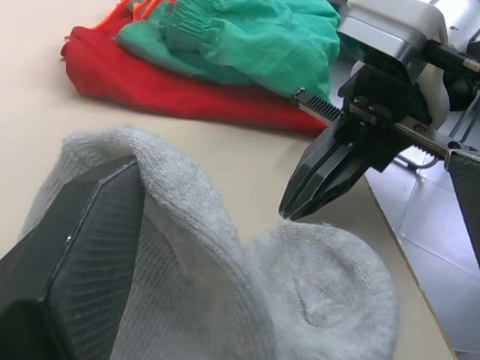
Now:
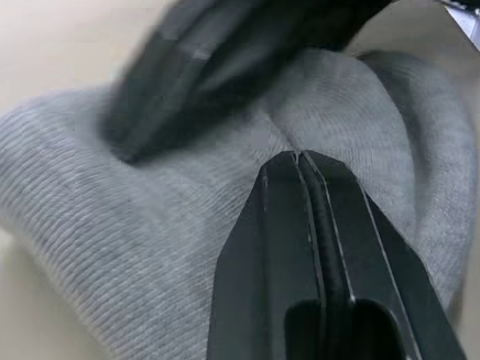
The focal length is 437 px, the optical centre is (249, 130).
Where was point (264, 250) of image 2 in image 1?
on the gripper
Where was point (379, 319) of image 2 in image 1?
on the gripper
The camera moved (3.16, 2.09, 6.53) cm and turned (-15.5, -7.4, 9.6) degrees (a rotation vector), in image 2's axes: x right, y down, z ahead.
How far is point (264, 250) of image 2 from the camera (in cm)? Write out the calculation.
In image 1: it moves with the camera, so can't triangulate
Estimated depth ≈ 6.3 cm
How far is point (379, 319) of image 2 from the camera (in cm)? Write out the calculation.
In image 1: it moves with the camera, so can't triangulate
Estimated depth ≈ 5.6 cm
